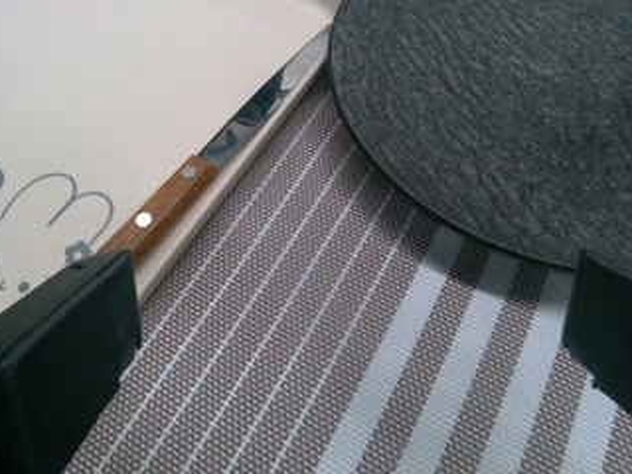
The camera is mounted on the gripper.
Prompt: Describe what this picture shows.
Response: A knife with a wooden handle rests on the edge of a cream-colored tray or board, beside a round black textured object on a striped woven mat, with dark gripper fingers at both sides.

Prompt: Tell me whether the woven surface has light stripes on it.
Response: Yes, the woven surface has light stripes.

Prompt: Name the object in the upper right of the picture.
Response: A round black textured plate or mat

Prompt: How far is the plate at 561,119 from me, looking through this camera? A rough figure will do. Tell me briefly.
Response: 7 in from the camera.

